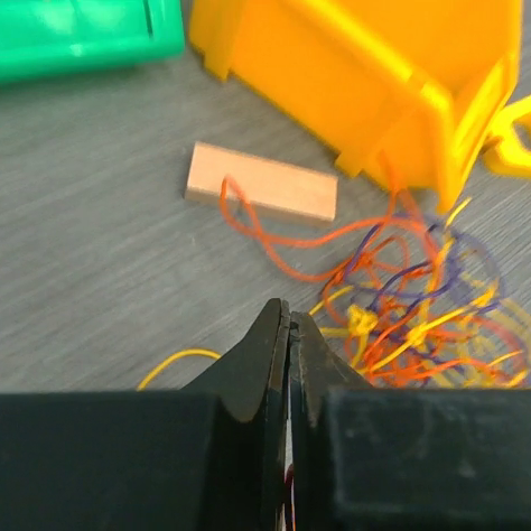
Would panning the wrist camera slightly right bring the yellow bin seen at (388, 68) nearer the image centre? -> yes
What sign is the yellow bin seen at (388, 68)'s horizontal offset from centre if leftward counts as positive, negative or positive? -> negative
